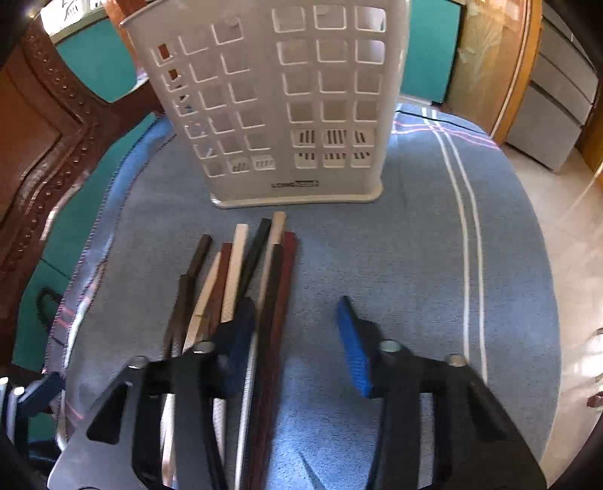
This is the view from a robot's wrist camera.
| lens-to-point (160,165) distance (inches) | 7.3 |
| lens-to-point (197,253) distance (inches) | 5.6 |
| lens-to-point (249,303) distance (inches) | 4.4 |
| lens-to-point (421,180) distance (inches) | 6.4 |
| lens-to-point (355,81) distance (inches) | 3.3 |
| lens-to-point (239,132) distance (inches) | 4.4 |
| distance from camera to point (164,192) (inches) | 6.8 |
